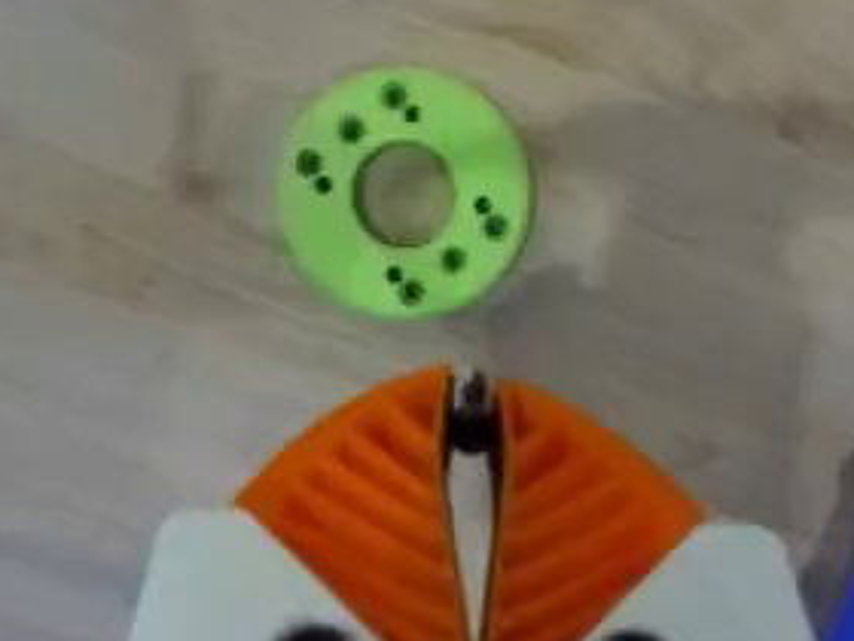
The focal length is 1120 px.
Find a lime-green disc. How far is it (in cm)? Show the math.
Pixel: (385, 108)
Opposite edges: (279, 192), (529, 192)
Size in the image = 529 - 279 = 250 px
Actual size ~ 8.8 cm
Distance = focal length * actual size / size in the image = 1120 * 8.8 / 250 = 39.4 cm
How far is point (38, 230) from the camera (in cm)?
42.2
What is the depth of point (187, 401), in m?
0.43
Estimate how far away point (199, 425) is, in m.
0.43
